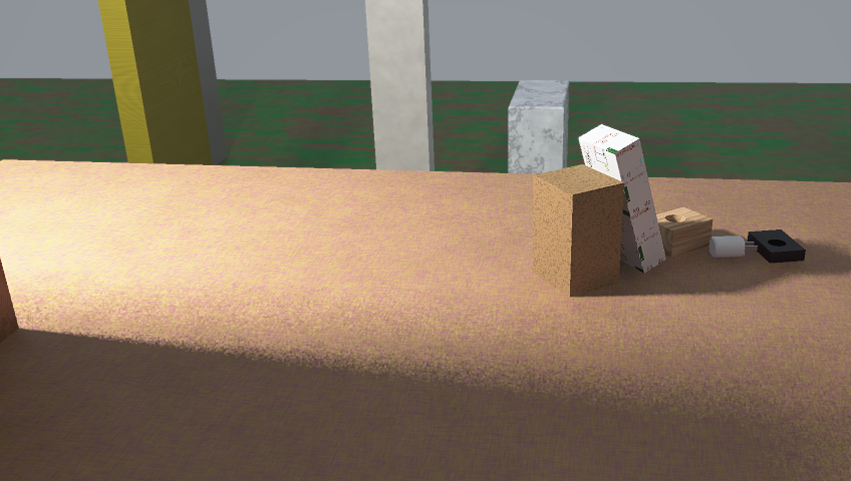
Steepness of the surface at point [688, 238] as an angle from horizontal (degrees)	90 deg
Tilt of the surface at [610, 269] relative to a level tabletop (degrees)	90 deg
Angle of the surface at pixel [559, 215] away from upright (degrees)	0 deg
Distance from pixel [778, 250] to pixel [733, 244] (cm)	5 cm
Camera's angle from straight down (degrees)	66 deg
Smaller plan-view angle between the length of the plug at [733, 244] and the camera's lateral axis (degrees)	1 deg
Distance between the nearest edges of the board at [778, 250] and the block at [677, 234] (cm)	5 cm
